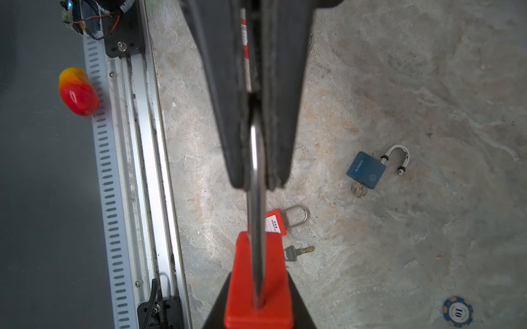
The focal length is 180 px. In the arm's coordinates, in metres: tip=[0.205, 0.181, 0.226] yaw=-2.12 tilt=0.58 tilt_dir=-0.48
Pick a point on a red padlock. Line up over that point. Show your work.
Red padlock: at (275, 225)
Where the gripper would land: (258, 225)
Error right in the picture ~ 0.027 m
Error up in the picture ~ 0.002 m
Picture right, in the arm's axes = (cos(yaw), sin(yaw)) = (cos(-2.12), sin(-2.12)) = (-0.522, -0.853)
Picture up, in the arm's axes = (-sin(yaw), cos(yaw)) = (0.853, -0.522)
Move = error right * picture right + error up * picture up = 0.027 * (-0.522, -0.853) + 0.002 * (0.853, -0.522) = (-0.012, -0.024) m
Target = tip + move = (0.205, 0.181) + (-0.012, -0.024) = (0.193, 0.157) m
Distance to move = sqrt((-0.012)**2 + (-0.024)**2) = 0.027 m
Lined up before moving (within 0.02 m)? 0.027 >= 0.02, so no
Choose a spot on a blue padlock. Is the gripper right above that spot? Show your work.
Blue padlock: at (366, 168)
Where the gripper would land: (258, 225)
Error right in the picture ~ 0.167 m
Error up in the picture ~ 0.083 m
Picture right, in the arm's axes = (cos(yaw), sin(yaw)) = (cos(-2.12), sin(-2.12)) = (-0.522, -0.853)
Picture up, in the arm's axes = (-sin(yaw), cos(yaw)) = (0.853, -0.522)
Move = error right * picture right + error up * picture up = 0.167 * (-0.522, -0.853) + 0.083 * (0.853, -0.522) = (-0.016, -0.186) m
Target = tip + move = (0.205, 0.181) + (-0.016, -0.186) = (0.189, -0.005) m
Distance to move = sqrt((-0.016)**2 + (-0.186)**2) = 0.187 m
Lined up (within 0.02 m)? 0.187 >= 0.02, so no
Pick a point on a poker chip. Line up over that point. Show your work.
Poker chip: at (458, 312)
Where the gripper would land: (258, 225)
Error right in the picture ~ 0.300 m
Error up in the picture ~ -0.117 m
Picture right, in the arm's axes = (cos(yaw), sin(yaw)) = (cos(-2.12), sin(-2.12)) = (-0.522, -0.853)
Picture up, in the arm's axes = (-sin(yaw), cos(yaw)) = (0.853, -0.522)
Move = error right * picture right + error up * picture up = 0.300 * (-0.522, -0.853) + (-0.117) * (0.853, -0.522) = (-0.256, -0.195) m
Target = tip + move = (0.205, 0.181) + (-0.256, -0.195) = (-0.051, -0.014) m
Distance to move = sqrt((-0.256)**2 + (-0.195)**2) = 0.322 m
Lined up before moving (within 0.02 m)? 0.322 >= 0.02, so no
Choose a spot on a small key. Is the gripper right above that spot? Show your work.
Small key: at (291, 252)
Where the gripper would land: (258, 225)
Error right in the picture ~ 0.055 m
Error up in the picture ~ -0.042 m
Picture right, in the arm's axes = (cos(yaw), sin(yaw)) = (cos(-2.12), sin(-2.12)) = (-0.522, -0.853)
Picture up, in the arm's axes = (-sin(yaw), cos(yaw)) = (0.853, -0.522)
Move = error right * picture right + error up * picture up = 0.055 * (-0.522, -0.853) + (-0.042) * (0.853, -0.522) = (-0.065, -0.025) m
Target = tip + move = (0.205, 0.181) + (-0.065, -0.025) = (0.140, 0.156) m
Distance to move = sqrt((-0.065)**2 + (-0.025)**2) = 0.070 m
Lined up (within 0.02 m)? 0.070 >= 0.02, so no
